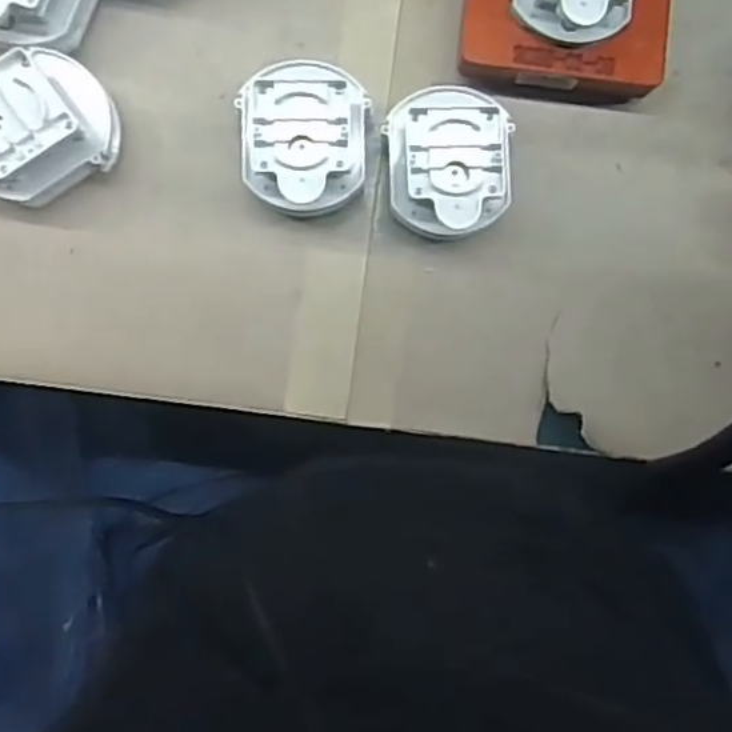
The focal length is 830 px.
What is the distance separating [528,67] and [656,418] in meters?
0.184

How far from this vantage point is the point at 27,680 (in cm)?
60.3

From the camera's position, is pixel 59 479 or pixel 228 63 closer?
pixel 228 63

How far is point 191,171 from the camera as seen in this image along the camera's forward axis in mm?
410

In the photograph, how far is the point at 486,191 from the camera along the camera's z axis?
365mm

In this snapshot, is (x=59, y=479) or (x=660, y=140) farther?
(x=59, y=479)

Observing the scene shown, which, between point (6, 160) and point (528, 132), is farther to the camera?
point (528, 132)

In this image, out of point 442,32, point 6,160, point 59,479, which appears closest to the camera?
point 6,160

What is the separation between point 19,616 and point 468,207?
436mm

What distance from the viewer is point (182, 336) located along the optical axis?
41.1 centimetres

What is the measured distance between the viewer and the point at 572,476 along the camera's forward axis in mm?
400

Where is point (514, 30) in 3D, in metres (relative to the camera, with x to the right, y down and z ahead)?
(0.072, -0.162, 0.382)

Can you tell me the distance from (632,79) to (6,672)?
1.801ft

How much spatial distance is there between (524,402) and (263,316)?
0.447 feet

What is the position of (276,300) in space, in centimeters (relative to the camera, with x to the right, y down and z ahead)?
(-4.3, -3.4, 41.3)

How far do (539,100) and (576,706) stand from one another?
0.277 m

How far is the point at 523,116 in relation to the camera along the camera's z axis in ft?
1.322

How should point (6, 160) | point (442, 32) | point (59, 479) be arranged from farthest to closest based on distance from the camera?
point (59, 479), point (442, 32), point (6, 160)

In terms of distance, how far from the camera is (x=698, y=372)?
1.361 feet

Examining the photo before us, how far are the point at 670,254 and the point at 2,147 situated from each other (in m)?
0.320

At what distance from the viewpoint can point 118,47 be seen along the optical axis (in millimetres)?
407

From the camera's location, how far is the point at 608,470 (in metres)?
0.404

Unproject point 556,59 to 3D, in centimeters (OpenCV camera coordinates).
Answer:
(9.2, -14.8, 38.4)
